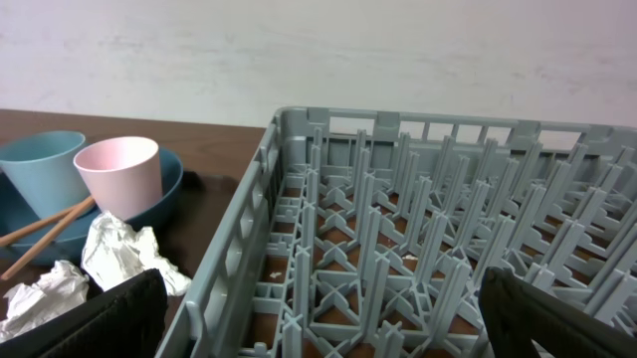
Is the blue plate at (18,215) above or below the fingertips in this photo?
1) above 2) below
1) above
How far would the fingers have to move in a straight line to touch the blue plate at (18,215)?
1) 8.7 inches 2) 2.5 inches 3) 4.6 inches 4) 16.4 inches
4) 16.4 inches
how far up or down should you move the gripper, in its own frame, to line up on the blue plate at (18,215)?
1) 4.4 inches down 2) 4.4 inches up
1) 4.4 inches down
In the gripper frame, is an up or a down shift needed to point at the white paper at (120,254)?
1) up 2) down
2) down
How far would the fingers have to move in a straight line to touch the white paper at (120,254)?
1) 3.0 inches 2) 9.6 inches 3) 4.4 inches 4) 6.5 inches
2) 9.6 inches
